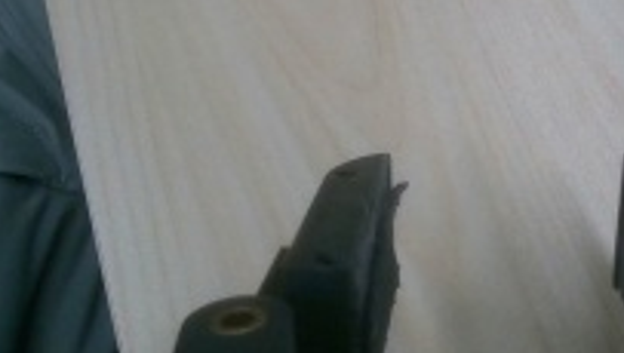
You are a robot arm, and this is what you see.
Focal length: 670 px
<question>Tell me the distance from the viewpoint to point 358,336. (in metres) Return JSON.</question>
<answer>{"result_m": 0.072}</answer>
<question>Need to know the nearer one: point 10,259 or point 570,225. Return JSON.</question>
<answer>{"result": "point 570,225"}</answer>
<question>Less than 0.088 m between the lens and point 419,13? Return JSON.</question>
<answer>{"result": false}</answer>
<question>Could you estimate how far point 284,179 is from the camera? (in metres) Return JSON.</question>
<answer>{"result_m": 0.140}</answer>
